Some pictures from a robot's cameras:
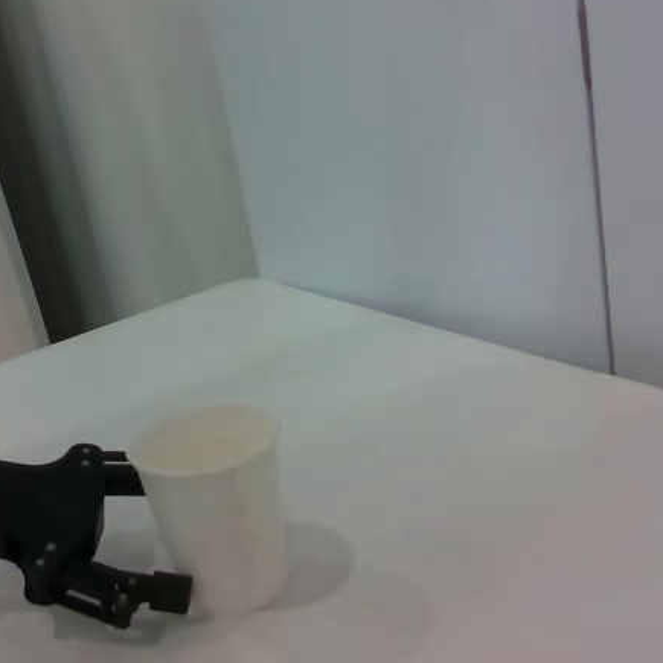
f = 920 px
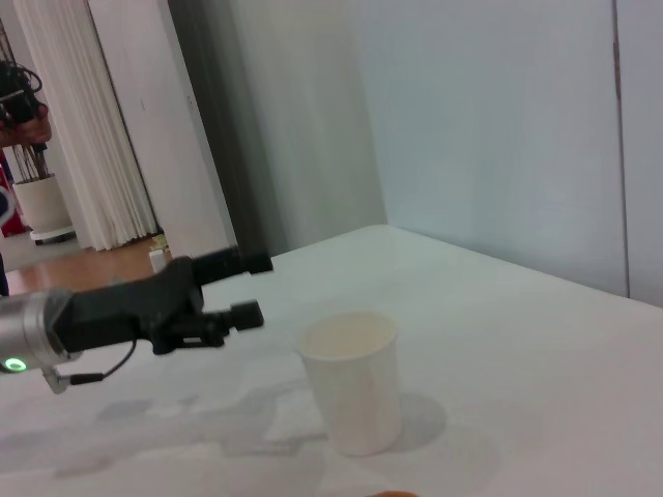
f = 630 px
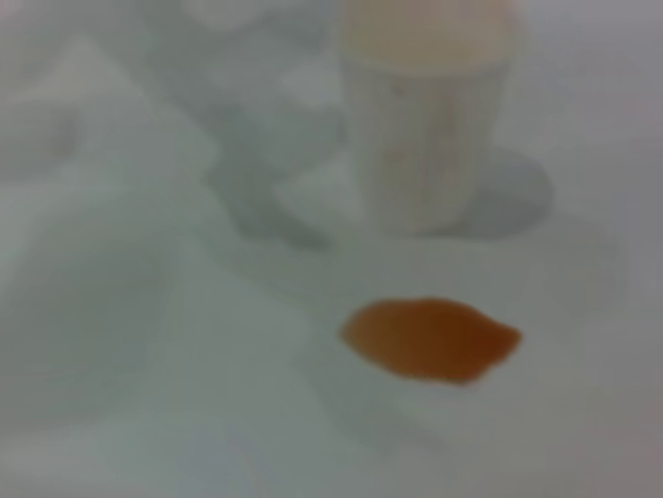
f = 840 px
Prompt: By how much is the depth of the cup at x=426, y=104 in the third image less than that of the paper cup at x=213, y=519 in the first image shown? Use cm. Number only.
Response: 9.8

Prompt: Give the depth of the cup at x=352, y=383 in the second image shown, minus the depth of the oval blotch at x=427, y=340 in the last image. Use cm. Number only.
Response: 8.5

